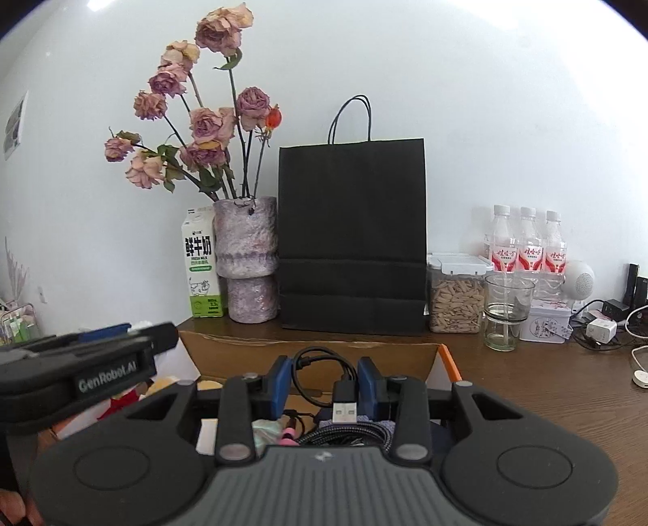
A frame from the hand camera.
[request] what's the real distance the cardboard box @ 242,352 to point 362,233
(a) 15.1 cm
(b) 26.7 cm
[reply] b
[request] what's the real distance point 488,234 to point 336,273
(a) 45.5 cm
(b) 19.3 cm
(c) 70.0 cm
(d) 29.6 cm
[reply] d
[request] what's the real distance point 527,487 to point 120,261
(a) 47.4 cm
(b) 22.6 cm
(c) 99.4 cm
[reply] c
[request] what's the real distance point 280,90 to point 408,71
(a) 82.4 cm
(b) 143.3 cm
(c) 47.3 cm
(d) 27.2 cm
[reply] d
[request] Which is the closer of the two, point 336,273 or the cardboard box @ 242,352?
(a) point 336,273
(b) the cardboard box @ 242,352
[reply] b
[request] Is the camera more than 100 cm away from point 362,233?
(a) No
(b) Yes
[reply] a
